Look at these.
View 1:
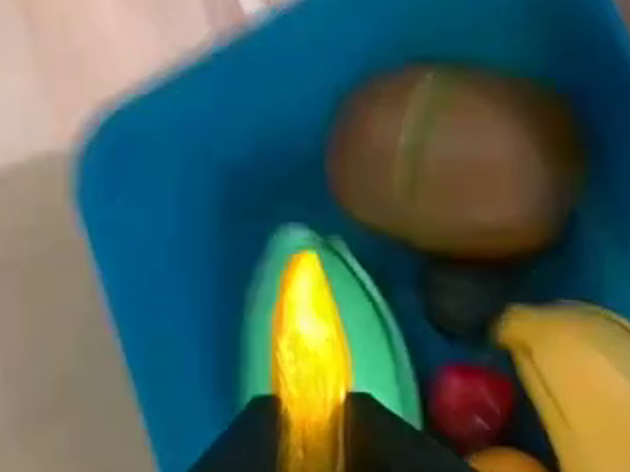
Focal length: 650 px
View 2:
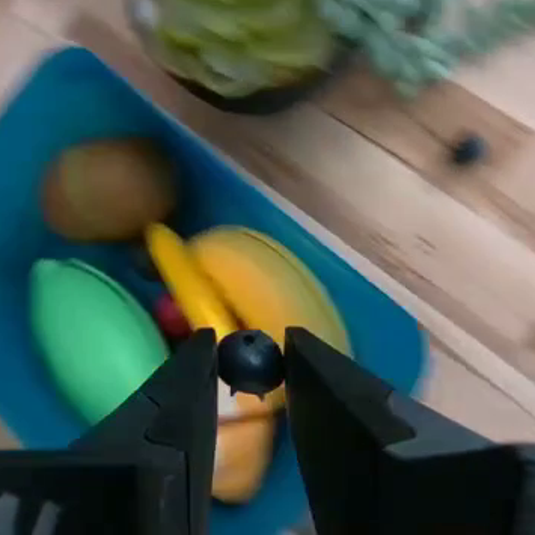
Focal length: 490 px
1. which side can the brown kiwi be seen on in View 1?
Right
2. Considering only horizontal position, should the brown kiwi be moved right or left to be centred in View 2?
Right
